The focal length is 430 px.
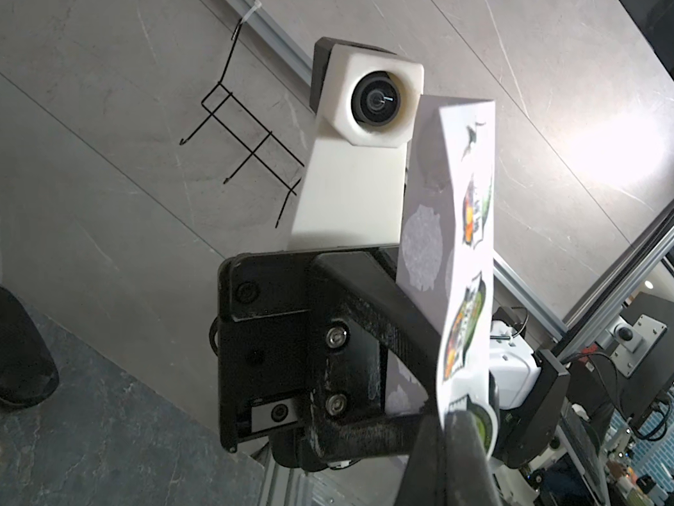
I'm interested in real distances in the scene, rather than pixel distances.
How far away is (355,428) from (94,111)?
69.7 cm

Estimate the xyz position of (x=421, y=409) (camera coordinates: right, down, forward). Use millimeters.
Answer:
(27, 45, 137)

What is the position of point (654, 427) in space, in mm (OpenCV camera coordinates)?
(481, 254, 589)

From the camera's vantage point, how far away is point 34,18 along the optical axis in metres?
0.675

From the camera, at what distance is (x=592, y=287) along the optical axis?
0.745 metres

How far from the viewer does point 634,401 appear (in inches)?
25.29

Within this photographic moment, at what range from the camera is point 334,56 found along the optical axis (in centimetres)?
14.9

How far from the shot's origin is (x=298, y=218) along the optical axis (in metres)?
0.171

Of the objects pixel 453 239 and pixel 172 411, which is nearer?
pixel 453 239

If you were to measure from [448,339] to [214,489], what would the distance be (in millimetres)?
672

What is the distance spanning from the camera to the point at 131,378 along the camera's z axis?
0.729 metres

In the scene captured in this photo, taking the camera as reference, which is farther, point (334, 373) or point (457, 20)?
point (457, 20)

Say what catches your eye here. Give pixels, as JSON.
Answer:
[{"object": "round sticker", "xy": [480, 425]}]

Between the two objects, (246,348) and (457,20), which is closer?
(246,348)

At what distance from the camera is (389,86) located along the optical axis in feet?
0.500

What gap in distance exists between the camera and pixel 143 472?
63.5 centimetres

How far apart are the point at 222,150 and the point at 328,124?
0.587 m
